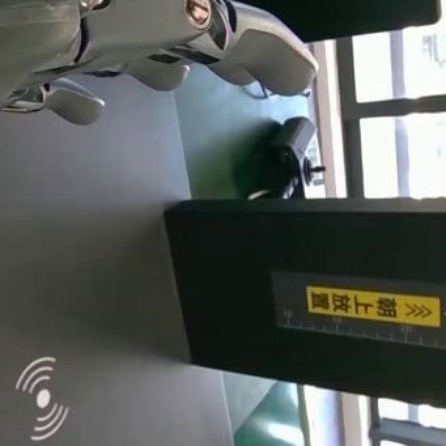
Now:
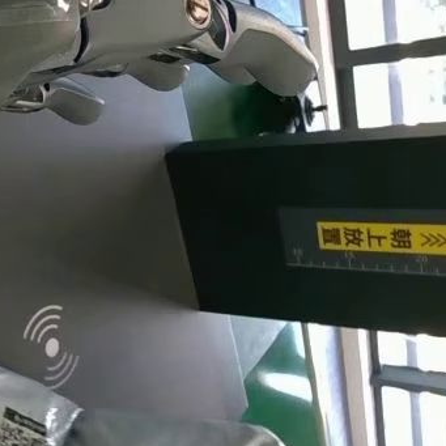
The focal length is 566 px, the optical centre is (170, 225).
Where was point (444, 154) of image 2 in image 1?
[429, 230]
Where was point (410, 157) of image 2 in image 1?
[397, 231]
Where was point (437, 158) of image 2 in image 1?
[423, 233]
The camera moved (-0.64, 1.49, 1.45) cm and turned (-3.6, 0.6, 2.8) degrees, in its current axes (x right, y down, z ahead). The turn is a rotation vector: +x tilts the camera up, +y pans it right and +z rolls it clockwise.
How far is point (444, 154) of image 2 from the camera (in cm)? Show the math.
Same point in image 1: (429, 230)
Lens distortion: small
With the camera's turn undone = (429, 230) rotated by (3.6, -0.6, -2.8) degrees = (421, 182)
Shift in y = 182 - 154 = 28 px
Pixels from centre = 182 - 225 = -43 px
Depth = (focal length * move down - pixels from centre * move ahead) / shift = (566 * 1.49 - (-43) * 1.45) / 28 = (843.34 - (-62.35)) / 28 = 905.69 / 28 = 32.3 cm
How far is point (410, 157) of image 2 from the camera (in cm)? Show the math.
Same point in image 1: (397, 231)
Lens distortion: small
With the camera's turn undone = (397, 231) rotated by (3.6, -0.6, -2.8) degrees = (390, 185)
Shift in y = 185 - 157 = 28 px
Pixels from centre = 185 - 225 = -40 px
Depth = (focal length * move down - pixels from centre * move ahead) / shift = (566 * 1.49 - (-40) * 1.45) / 28 = (843.34 - (-58)) / 28 = 901.34 / 28 = 32.2 cm
